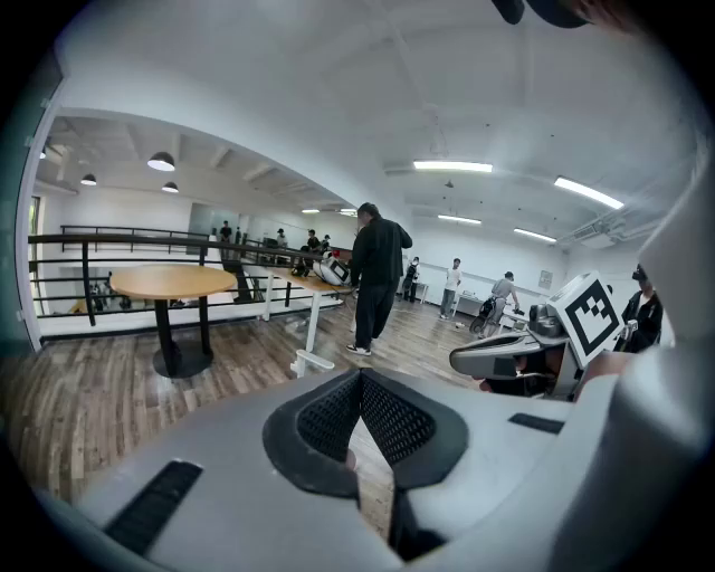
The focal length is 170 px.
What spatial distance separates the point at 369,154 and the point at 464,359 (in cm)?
410.5

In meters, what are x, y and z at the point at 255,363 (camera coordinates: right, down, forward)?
(-0.946, 0.721, 1.324)

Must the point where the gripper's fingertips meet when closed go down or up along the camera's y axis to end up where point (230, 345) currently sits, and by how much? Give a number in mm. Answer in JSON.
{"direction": "down", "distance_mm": 568}

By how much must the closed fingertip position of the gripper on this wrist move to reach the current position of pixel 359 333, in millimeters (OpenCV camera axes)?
(-3, 515, 1818)

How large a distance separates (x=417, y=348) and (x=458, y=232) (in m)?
4.749

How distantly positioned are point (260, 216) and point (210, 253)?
2579 millimetres

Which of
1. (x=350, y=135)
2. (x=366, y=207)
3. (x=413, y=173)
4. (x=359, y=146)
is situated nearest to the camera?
(x=366, y=207)

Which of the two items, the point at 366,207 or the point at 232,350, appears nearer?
the point at 232,350

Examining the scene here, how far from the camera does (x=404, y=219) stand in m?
5.545

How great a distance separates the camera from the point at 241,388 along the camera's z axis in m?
1.017

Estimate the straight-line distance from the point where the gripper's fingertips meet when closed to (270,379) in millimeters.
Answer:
1518

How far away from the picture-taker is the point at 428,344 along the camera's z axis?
2601mm

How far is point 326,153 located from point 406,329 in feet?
11.193

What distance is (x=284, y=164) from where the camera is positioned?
6.038 ft

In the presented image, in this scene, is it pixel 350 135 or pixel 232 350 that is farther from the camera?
pixel 350 135

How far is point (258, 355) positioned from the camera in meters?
1.441

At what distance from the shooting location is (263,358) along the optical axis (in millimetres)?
1433

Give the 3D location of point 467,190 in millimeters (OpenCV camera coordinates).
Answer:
(2714, -2365, 3469)

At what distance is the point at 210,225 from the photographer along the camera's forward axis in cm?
501.0

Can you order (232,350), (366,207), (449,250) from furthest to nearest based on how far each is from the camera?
(449,250)
(366,207)
(232,350)

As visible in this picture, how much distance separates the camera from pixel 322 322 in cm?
261.6

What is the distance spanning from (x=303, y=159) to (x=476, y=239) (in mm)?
5616

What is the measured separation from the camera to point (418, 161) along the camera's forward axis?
2.252 metres

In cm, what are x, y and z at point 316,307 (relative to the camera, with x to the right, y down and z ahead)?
(-42.4, 23.1, 166.9)

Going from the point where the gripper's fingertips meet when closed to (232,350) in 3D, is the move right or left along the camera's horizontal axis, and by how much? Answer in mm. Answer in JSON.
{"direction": "left", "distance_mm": 1251}

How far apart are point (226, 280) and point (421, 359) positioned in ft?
7.739

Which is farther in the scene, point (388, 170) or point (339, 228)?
point (339, 228)
